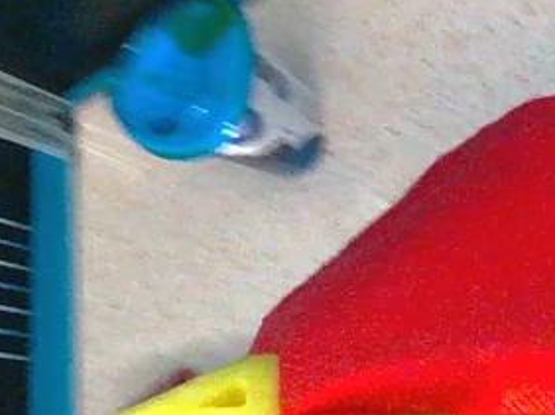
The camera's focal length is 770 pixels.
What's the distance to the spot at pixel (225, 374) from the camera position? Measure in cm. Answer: 8.7 centimetres
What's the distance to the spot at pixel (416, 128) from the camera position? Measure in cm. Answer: 43.3 centimetres
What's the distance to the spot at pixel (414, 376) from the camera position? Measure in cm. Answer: 7.9 centimetres
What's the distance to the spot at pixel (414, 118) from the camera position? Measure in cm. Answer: 43.5 centimetres
